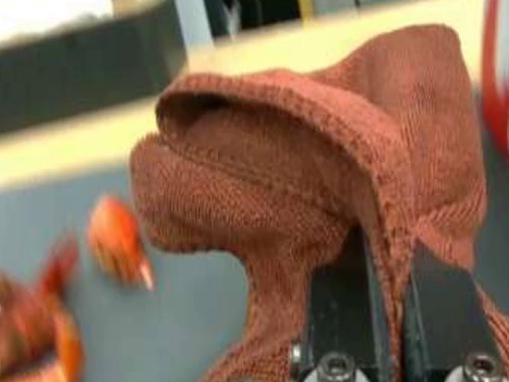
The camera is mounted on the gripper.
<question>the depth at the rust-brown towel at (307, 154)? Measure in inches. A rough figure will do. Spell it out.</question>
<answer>five inches</answer>
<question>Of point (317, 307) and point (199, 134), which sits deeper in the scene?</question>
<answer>point (199, 134)</answer>
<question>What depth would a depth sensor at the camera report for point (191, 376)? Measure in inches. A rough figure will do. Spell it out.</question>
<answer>eight inches</answer>
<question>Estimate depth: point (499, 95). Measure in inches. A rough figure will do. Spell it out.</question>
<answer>nine inches</answer>
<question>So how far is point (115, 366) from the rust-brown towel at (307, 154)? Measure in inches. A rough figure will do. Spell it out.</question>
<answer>five inches</answer>
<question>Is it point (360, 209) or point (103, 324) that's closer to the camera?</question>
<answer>point (360, 209)</answer>
